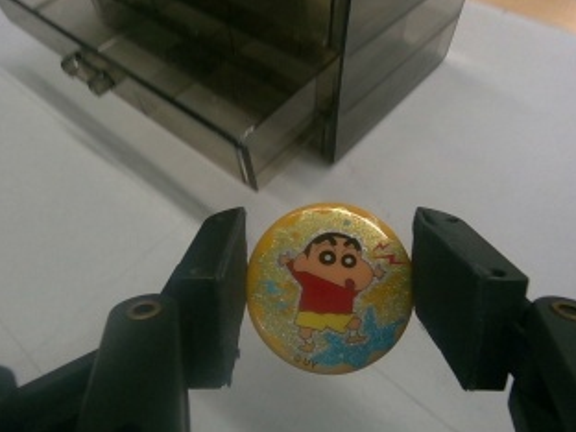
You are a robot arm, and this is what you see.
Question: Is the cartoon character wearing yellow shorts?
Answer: Yes, the character's shorts are yellow.

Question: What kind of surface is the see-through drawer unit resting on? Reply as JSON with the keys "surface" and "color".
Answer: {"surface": "flat tabletop-like surface", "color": "white"}

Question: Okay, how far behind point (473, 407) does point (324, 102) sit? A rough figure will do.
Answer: approx. 0.03 metres

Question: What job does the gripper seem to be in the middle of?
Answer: It seems to be holding a round cartoon badge near an open drawer, perhaps to put it inside.

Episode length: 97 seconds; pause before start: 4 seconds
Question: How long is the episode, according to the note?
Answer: 97 seconds

